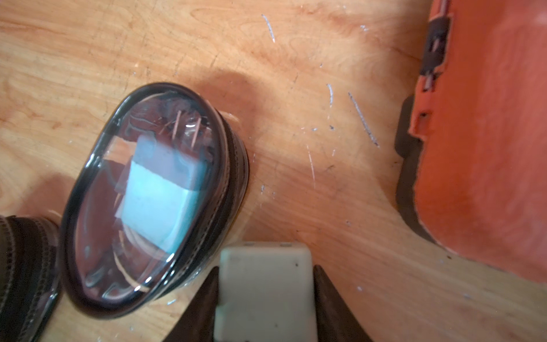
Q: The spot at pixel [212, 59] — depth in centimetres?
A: 13.6
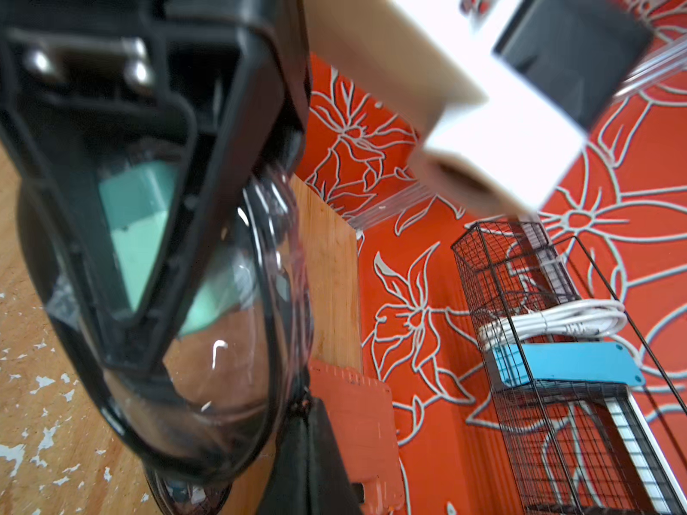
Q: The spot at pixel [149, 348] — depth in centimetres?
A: 6.9
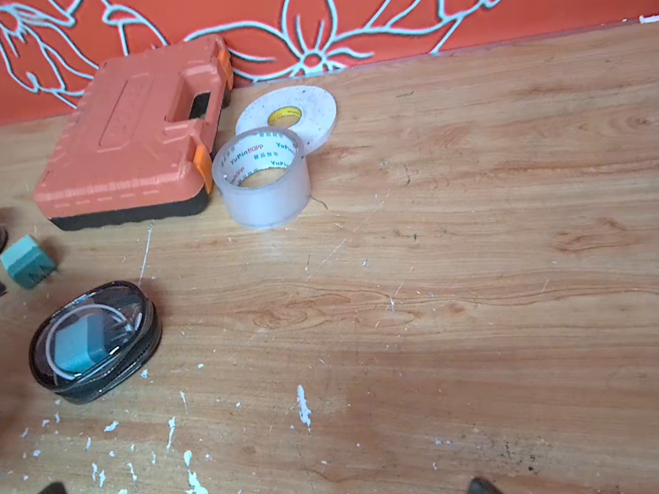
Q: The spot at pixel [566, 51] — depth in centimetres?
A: 50.2
